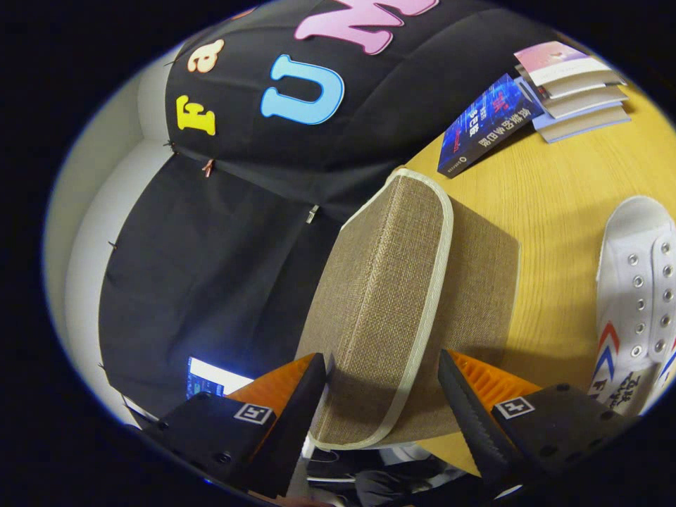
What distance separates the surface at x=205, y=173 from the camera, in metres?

I'd estimate 1.115 metres.

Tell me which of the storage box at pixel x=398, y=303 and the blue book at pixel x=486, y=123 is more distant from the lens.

The blue book, I'd say.

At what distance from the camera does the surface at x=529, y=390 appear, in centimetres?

That's 5.9 centimetres.

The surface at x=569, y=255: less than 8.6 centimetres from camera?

no

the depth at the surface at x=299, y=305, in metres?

Roughly 1.114 metres from the viewpoint.

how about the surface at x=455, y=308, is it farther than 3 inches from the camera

yes

